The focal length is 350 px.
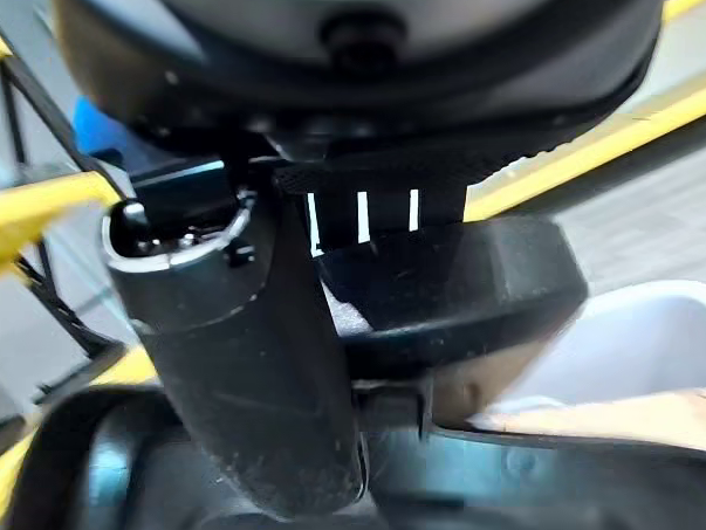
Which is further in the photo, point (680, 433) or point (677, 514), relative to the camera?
point (680, 433)

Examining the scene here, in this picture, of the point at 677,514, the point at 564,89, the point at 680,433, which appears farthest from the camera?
the point at 680,433

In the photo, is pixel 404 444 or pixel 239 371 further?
pixel 404 444

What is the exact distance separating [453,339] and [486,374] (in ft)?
0.084

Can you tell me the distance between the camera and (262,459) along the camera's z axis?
3.02 inches

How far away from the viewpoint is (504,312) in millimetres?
86

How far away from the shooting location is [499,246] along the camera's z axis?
91 mm

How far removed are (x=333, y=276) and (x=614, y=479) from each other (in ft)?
0.455

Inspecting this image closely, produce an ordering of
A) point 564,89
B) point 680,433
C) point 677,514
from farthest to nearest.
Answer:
point 680,433, point 677,514, point 564,89

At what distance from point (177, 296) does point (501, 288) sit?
0.234ft

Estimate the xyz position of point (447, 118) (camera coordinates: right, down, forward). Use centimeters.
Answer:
(1.5, -2.3, 5.7)

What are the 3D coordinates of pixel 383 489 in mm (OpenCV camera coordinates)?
(15, 109, 171)

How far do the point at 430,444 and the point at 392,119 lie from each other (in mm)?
140

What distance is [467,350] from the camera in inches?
3.59

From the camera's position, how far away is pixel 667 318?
0.893 ft

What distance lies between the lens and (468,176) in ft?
0.262

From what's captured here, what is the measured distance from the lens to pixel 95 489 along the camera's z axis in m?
0.210

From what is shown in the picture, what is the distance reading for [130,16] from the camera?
4.5cm

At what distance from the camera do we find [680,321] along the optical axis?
0.865ft

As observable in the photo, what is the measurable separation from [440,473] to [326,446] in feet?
0.373

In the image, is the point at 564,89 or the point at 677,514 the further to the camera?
the point at 677,514

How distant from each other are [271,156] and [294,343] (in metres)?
0.034

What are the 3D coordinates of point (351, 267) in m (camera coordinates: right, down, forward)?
(0.000, 0.000, 0.092)
